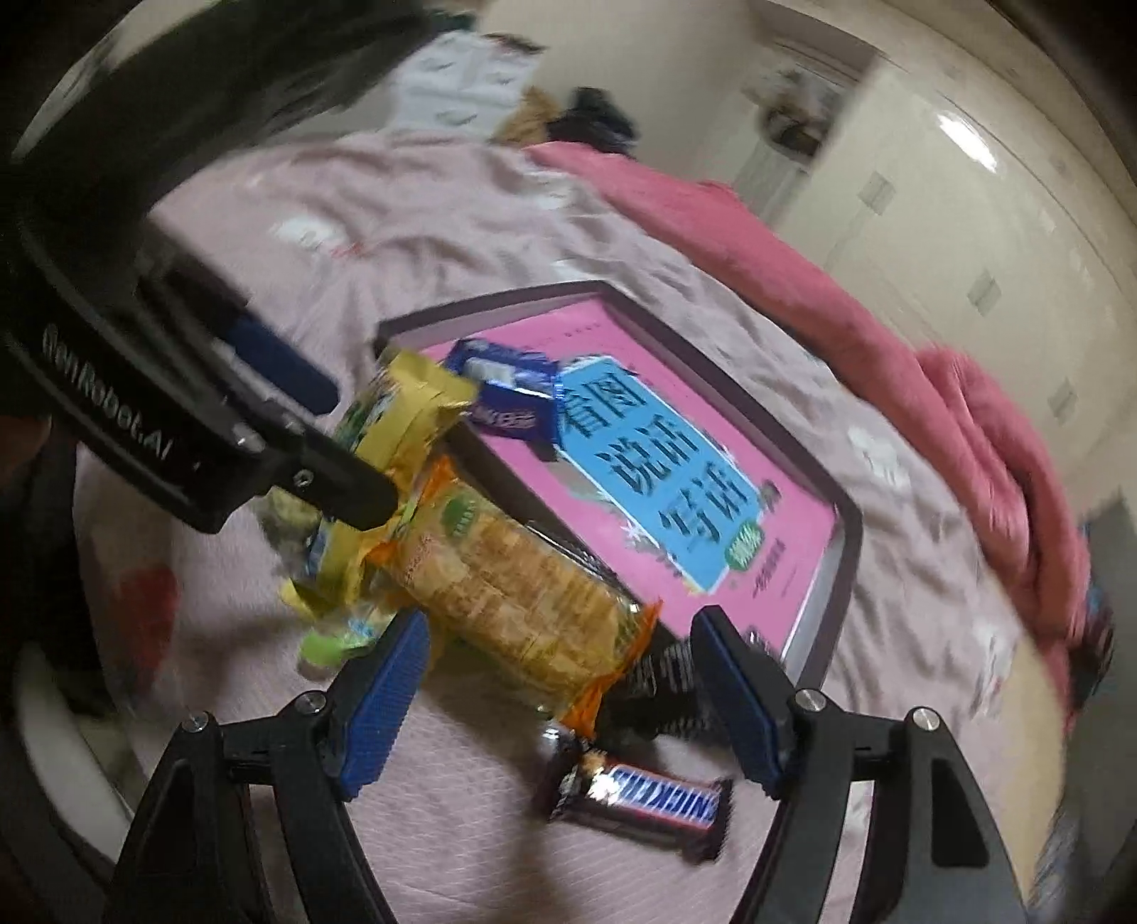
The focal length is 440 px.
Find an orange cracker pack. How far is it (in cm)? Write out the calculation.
Location: (512, 591)
Edge pixels: (476, 647), (550, 543)
Size in pixels = √((550 - 476)² + (647 - 543)²) = 128 px
Physical size ≈ 4.1 cm
Depth = focal length × physical size / size in pixels = 440 × 4.1 / 128 = 14.1 cm
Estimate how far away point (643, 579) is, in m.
0.214
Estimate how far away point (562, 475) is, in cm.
23.6
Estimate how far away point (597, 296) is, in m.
0.360
